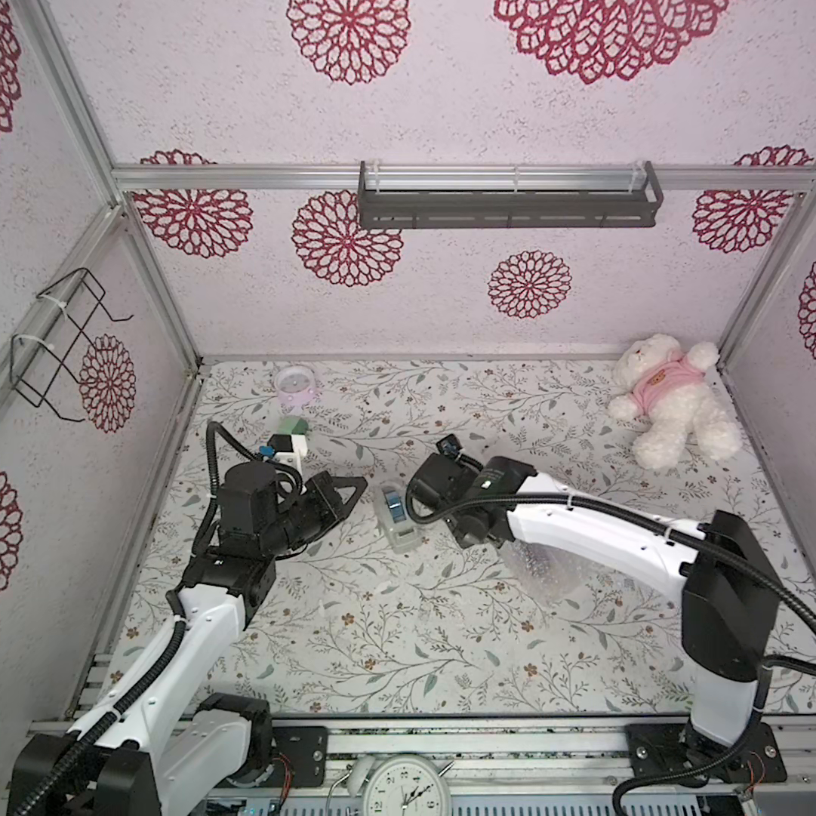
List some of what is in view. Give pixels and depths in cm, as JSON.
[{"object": "pink tape roll", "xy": [298, 389], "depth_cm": 115.1}, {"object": "white teddy bear pink shirt", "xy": [665, 386], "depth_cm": 107.0}]
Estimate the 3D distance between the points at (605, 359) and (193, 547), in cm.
92.8
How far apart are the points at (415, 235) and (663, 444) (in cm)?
59.4
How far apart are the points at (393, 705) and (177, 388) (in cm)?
82.7
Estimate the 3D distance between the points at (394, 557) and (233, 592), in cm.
40.0
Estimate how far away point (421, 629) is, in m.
0.866
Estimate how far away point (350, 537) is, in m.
0.972
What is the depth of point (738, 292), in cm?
115.7
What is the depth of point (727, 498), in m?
1.014
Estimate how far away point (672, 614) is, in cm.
88.3
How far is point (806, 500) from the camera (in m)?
1.033
